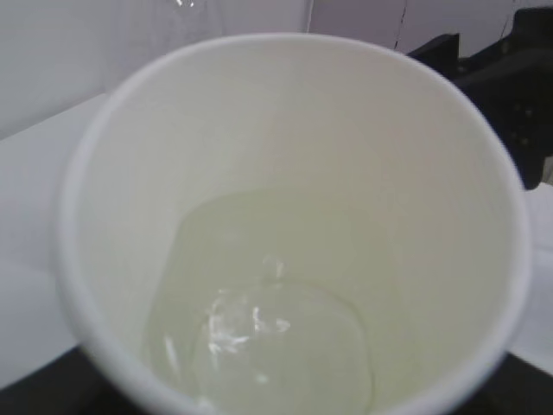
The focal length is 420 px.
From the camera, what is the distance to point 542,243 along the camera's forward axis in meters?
0.406

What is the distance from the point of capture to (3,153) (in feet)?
1.344

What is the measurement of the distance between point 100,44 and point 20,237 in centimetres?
31.9

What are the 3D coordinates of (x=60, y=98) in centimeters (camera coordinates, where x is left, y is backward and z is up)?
(25.5, -50.5, 11.1)

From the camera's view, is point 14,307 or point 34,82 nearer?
point 14,307

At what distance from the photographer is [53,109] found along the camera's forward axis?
1.637 feet

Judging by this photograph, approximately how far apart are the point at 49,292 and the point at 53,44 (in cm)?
32.0

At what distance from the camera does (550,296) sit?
341 mm

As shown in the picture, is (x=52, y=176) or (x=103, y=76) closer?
(x=52, y=176)

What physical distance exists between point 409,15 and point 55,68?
74.2cm

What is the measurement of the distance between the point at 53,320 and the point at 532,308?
336 millimetres

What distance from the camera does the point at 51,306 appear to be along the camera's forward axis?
26.0 centimetres

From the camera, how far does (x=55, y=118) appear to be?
49.8 cm

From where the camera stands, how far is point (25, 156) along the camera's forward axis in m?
0.410

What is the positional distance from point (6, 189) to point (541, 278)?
454mm

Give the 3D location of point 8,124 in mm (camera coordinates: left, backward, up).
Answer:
(276, -441, 70)

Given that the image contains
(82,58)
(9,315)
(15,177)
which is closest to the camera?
(9,315)

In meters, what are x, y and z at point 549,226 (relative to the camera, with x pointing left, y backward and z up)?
(-0.276, -0.433, -0.033)

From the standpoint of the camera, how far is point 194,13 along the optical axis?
2.201 feet

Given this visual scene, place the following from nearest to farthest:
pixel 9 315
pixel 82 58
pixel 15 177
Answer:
pixel 9 315 < pixel 15 177 < pixel 82 58

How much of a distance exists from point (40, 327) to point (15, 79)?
0.299 metres

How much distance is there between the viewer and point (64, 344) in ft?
0.785
